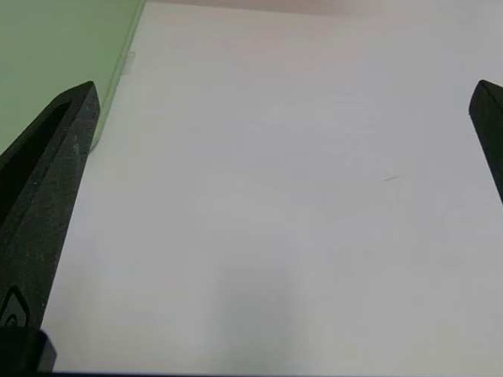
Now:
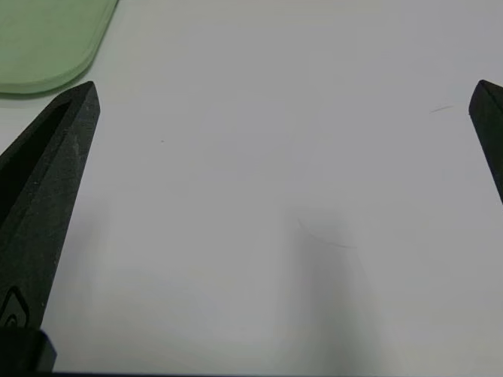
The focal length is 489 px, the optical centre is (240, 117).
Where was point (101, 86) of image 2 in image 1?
[108, 161]
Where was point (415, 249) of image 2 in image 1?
[366, 305]
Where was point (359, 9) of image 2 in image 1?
[328, 83]
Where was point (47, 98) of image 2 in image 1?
hidden
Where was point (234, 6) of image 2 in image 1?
[220, 81]
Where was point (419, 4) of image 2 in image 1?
[380, 77]
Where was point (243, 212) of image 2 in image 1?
[228, 275]
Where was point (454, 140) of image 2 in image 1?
[403, 207]
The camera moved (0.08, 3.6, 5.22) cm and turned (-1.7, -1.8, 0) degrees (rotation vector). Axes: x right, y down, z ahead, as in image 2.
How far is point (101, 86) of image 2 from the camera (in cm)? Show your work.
Same point in image 1: (108, 161)
Lens distortion: small
Corrected for the turn = (108, 161) rotated by (1.7, 1.8, 0) degrees = (125, 146)
Shift in y = 146 − 86 = 60 px
Pixels from centre = 146 − 117 = 29 px
Depth = (focal length × move down − pixels from centre × move ahead) ÷ shift = (489 × 3.6 − 29 × 5.22) ÷ 60 = (1760.4 − 151.38) ÷ 60 = 1609.02 ÷ 60 = 26.8 cm
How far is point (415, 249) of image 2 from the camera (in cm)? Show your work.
Same point in image 1: (366, 305)
Lens distortion: small
Corrected for the turn = (366, 305) rotated by (1.7, 1.8, 0) degrees = (381, 290)
Shift in y = 290 − 249 = 41 px
Pixels from centre = 290 − 117 = 173 px
Depth = (focal length × move down − pixels from centre × move ahead) ÷ shift = (489 × 3.6 − 173 × 5.22) ÷ 41 = (1760.4 − 903.06) ÷ 41 = 857.34 ÷ 41 = 20.9 cm
